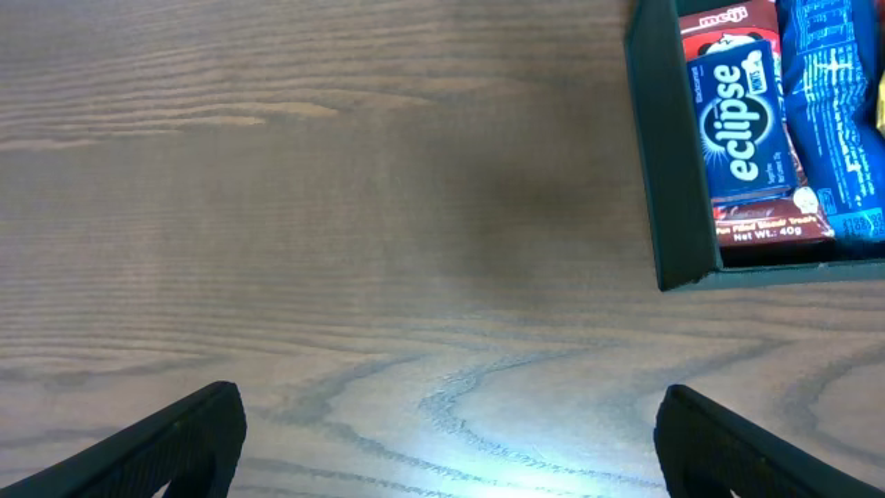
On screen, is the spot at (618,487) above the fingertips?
No.
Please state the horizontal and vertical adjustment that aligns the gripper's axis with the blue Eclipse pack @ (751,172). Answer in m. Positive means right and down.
[0.145, -0.013]
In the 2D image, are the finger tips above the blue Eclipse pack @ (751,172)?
No.
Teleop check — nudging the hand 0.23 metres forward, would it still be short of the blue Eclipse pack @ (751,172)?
No.
